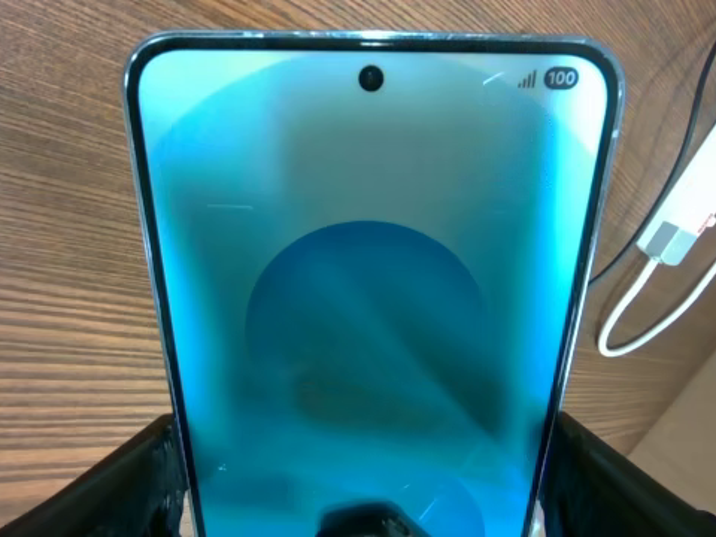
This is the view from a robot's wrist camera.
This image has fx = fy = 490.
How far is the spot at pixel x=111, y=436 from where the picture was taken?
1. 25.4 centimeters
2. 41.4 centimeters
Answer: 1. 25.4 centimeters
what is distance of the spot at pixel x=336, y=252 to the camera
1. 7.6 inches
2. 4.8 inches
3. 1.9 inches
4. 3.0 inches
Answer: 4. 3.0 inches
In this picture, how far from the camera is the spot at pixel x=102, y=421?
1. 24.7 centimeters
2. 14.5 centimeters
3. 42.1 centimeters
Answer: 1. 24.7 centimeters
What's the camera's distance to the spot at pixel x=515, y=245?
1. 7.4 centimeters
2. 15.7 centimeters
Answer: 1. 7.4 centimeters
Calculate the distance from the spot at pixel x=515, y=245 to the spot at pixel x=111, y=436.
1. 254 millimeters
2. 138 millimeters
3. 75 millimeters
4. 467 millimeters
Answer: 1. 254 millimeters
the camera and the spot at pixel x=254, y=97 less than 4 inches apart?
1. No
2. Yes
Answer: 2. Yes
